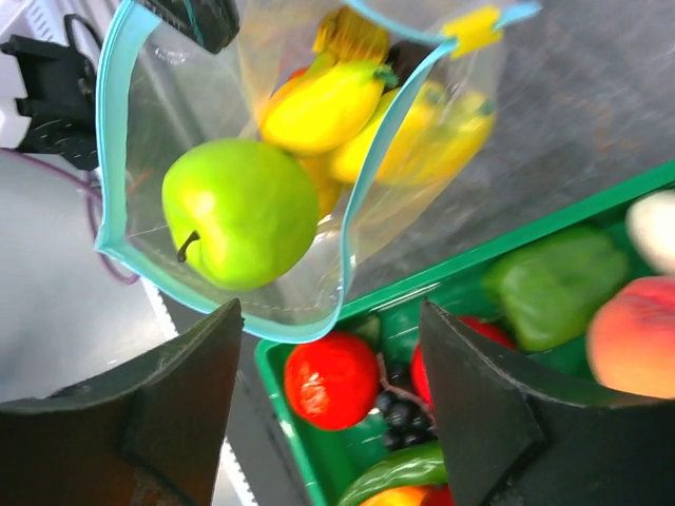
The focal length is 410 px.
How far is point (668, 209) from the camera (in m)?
0.25
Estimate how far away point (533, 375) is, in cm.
8.1
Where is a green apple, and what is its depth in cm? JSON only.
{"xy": [239, 202], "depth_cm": 18.5}
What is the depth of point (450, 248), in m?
0.35
